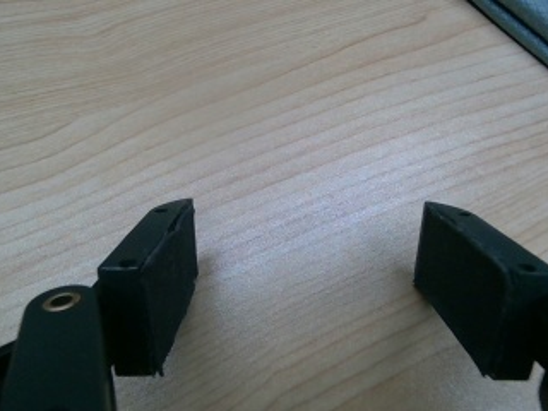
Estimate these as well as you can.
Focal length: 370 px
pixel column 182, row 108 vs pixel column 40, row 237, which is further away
pixel column 182, row 108

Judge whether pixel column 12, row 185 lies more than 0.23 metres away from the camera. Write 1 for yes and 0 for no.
0

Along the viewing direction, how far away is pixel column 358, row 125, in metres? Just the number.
0.134

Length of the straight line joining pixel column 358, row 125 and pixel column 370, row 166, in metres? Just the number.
0.018

